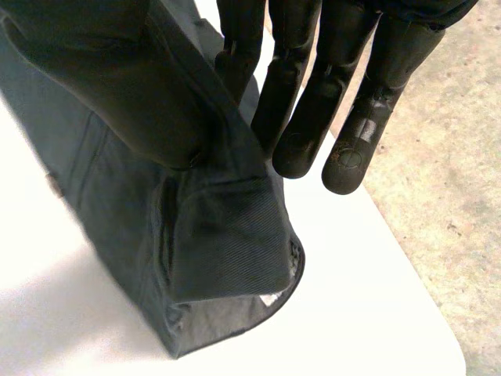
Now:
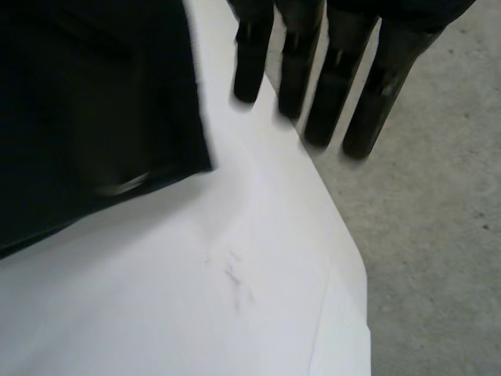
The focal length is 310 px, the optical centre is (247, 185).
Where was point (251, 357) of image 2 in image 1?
out of view
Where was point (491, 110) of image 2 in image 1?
out of view
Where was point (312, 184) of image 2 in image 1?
[401, 272]
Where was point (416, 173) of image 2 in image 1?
out of view
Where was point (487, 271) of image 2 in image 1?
out of view
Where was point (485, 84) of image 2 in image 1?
out of view
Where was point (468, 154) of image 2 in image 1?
out of view
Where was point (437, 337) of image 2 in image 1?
out of view
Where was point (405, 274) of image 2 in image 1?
out of view
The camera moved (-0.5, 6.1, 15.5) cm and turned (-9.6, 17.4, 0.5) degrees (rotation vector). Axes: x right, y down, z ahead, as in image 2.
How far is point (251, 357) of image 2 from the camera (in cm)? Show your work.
Same point in image 1: out of view, so can't triangulate
Depth by eye ≈ 21.0 cm
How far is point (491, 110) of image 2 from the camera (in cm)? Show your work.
Same point in image 1: out of view, so can't triangulate
Depth by eye ≈ 45.7 cm
